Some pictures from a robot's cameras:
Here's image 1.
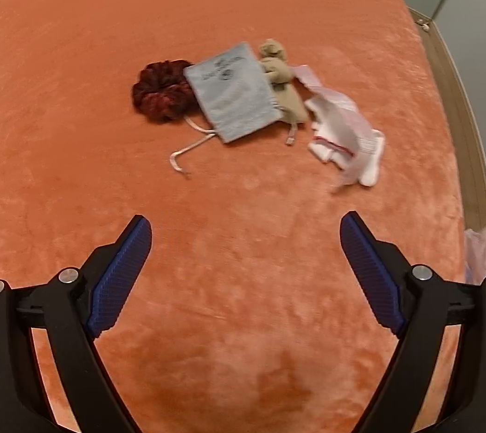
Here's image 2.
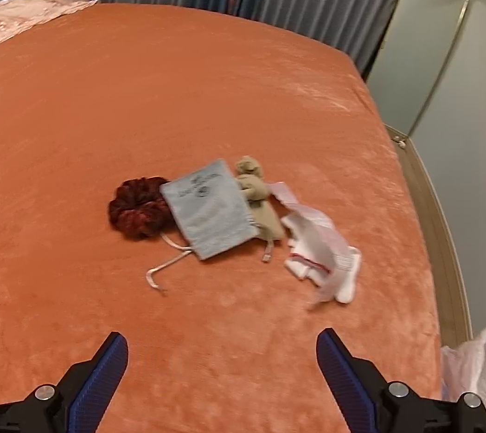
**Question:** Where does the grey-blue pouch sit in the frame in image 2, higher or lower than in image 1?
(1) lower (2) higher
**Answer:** 1

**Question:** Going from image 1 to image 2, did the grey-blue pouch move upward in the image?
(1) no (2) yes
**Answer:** 1

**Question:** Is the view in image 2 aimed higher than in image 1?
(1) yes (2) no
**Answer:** 1

